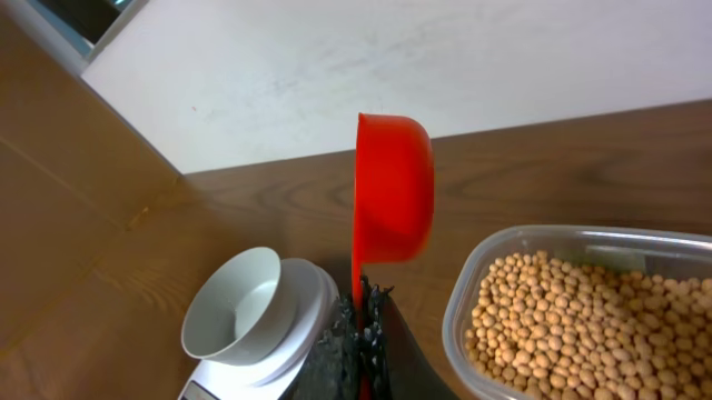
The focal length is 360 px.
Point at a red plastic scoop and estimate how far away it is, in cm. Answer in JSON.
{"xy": [394, 182], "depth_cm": 9.6}
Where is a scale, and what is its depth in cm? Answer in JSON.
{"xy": [218, 381], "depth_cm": 36.4}
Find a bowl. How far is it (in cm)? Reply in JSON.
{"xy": [243, 306], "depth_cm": 40.2}
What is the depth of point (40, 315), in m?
0.845
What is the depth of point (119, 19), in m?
0.665
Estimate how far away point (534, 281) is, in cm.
23.1
